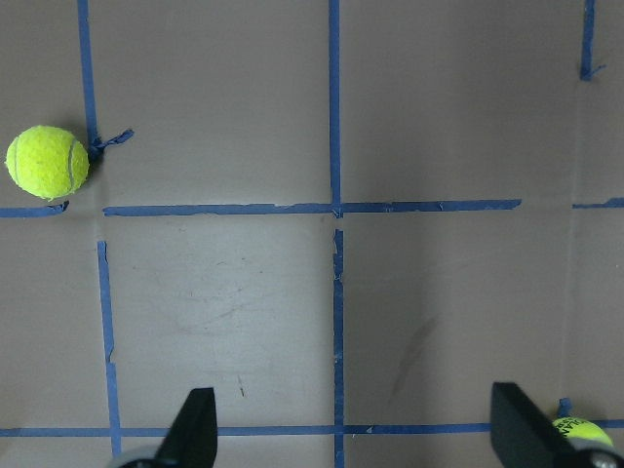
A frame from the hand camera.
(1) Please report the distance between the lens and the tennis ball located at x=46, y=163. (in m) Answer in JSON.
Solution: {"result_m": 0.393}
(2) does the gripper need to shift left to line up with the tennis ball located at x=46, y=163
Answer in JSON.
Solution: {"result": true}
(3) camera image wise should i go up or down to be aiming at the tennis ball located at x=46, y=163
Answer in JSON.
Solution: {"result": "up"}
